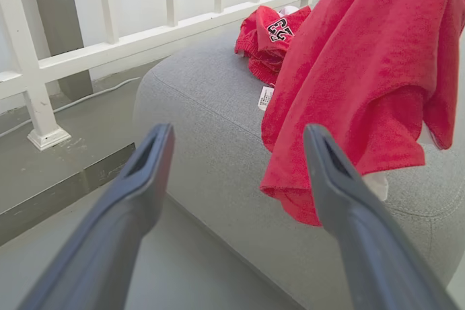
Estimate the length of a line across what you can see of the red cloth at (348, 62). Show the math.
Physical size ≈ 12.1 cm
Edges: (289, 54), (457, 79)
Size in the image = √((457 − 289)² + (79 − 54)²) = 170 px
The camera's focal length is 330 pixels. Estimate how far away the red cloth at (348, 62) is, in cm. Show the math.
Depth = focal length × physical size / size in the image = 330 × 12.1 / 170 = 23.5 cm
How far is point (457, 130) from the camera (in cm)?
44.5
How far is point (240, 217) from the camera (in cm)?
47.9
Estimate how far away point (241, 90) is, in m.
0.50
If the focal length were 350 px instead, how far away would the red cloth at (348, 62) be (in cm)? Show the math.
Depth = focal length × physical size / size in the image = 350 × 12.1 / 170 = 24.9 cm
